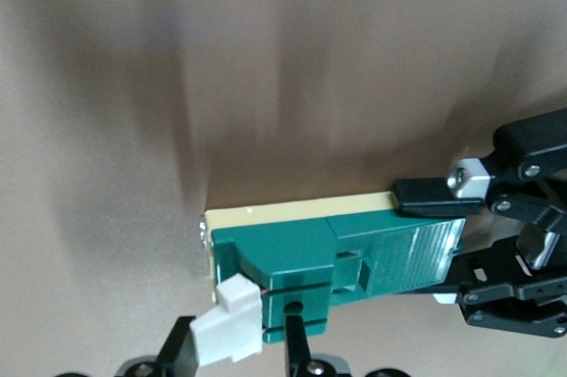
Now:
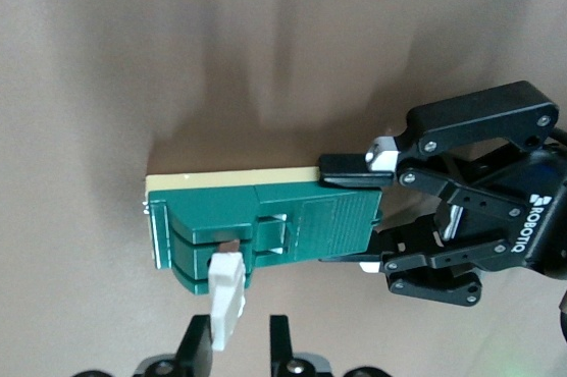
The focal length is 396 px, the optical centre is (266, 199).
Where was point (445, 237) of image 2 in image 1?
[535, 266]
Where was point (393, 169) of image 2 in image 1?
[482, 196]
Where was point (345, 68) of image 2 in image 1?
[424, 84]
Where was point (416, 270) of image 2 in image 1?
[499, 301]
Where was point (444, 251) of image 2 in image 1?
[535, 281]
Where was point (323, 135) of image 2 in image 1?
[397, 157]
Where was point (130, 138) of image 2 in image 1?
[188, 171]
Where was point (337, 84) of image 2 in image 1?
[414, 101]
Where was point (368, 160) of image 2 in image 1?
[452, 186]
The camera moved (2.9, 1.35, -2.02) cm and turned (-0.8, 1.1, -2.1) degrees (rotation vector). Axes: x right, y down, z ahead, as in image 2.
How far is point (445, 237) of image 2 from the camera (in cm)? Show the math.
Match in image 1: (535, 266)
Lens distortion: small
With the camera's turn undone = (535, 266) rotated by (0.8, -1.1, 2.1) degrees = (521, 269)
Parallax in x = 521 − 445 = 76 px
Pixels from centre = 521 − 266 = 255 px
Depth = (focal length × move right − pixels from centre × move ahead) ÷ parallax = (396 × 2.9 − 255 × (-2.02)) ÷ 76 = (1148.4 − (-515.1)) ÷ 76 = 1663.5 ÷ 76 = 21.9 cm
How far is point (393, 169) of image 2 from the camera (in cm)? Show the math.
Match in image 1: (482, 196)
Lens distortion: small
With the camera's turn undone = (482, 196) rotated by (0.8, -1.1, 2.1) degrees = (472, 198)
Parallax in x = 472 − 393 = 79 px
Pixels from centre = 472 − 266 = 206 px
Depth = (focal length × move right − pixels from centre × move ahead) ÷ parallax = (396 × 2.9 − 206 × (-2.02)) ÷ 79 = (1148.4 − (-416.12)) ÷ 79 = 1564.52 ÷ 79 = 19.8 cm
